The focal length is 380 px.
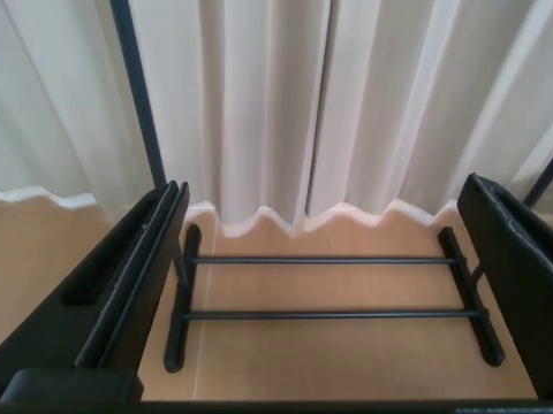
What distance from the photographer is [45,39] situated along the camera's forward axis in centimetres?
77.8

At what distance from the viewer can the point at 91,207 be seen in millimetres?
1193

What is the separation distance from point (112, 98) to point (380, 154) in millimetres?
675

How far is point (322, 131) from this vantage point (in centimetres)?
89.0

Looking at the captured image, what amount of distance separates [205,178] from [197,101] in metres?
0.247

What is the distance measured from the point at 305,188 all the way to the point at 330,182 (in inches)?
3.06

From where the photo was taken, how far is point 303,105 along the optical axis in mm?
834

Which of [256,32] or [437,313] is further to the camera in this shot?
[437,313]

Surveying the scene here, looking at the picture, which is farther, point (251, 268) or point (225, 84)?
point (251, 268)

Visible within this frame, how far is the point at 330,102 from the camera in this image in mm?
843

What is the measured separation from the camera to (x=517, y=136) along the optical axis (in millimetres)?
971

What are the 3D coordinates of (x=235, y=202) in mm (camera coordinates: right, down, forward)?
(-114, -12, 1074)

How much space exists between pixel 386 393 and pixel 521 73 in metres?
0.817

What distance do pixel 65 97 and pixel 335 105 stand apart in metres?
0.615

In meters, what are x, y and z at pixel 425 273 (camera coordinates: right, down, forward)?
(0.421, 0.186, 1.037)

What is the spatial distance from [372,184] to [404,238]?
0.686ft

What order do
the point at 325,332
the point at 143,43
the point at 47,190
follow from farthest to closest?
1. the point at 47,190
2. the point at 325,332
3. the point at 143,43

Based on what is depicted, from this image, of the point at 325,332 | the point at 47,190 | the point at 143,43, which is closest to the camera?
the point at 143,43

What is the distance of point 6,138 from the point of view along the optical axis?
1.028 m

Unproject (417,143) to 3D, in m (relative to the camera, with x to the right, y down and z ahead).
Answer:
(0.391, -0.178, 1.021)

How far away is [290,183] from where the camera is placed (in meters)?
1.019

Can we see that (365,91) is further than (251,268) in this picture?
No

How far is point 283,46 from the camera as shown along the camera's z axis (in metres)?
0.787
